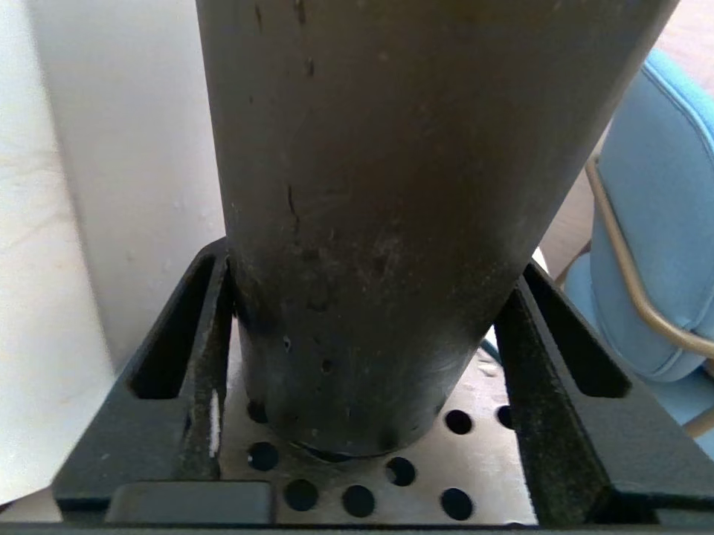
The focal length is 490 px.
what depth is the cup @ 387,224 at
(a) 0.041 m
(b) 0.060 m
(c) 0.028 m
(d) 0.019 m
b
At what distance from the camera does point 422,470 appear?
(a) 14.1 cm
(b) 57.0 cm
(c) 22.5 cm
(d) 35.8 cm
a
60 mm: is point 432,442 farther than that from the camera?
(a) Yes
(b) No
a
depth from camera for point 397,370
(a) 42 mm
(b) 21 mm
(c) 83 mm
c
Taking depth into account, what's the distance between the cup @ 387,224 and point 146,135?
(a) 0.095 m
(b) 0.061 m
a
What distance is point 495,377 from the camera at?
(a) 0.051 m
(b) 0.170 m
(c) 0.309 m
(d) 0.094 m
b
